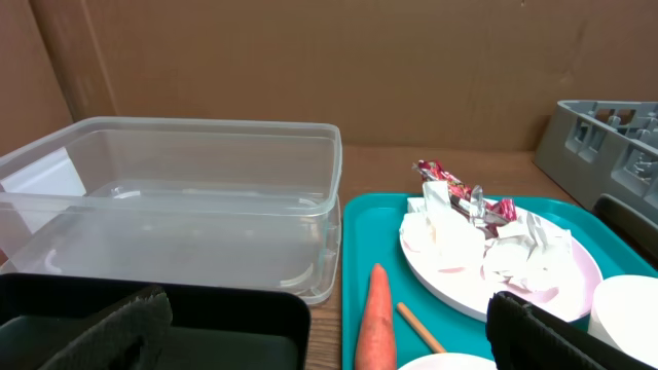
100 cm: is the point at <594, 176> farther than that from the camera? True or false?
false

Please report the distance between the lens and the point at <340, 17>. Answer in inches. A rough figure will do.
about 21 in

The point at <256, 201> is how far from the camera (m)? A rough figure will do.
about 0.44 m

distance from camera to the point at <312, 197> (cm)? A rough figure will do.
about 44 cm

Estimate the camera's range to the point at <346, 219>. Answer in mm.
about 392 mm

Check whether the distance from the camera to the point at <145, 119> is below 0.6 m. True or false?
true

